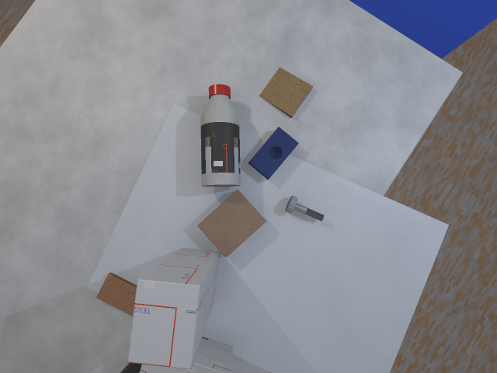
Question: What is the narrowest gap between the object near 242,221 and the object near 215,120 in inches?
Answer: approximately 0.2 in

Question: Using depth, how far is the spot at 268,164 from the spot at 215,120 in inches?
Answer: approximately 3.7 in

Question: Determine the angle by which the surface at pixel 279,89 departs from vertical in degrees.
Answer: approximately 82°

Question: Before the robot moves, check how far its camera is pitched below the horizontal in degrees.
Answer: approximately 87°

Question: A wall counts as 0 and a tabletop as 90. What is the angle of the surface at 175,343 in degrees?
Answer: approximately 90°

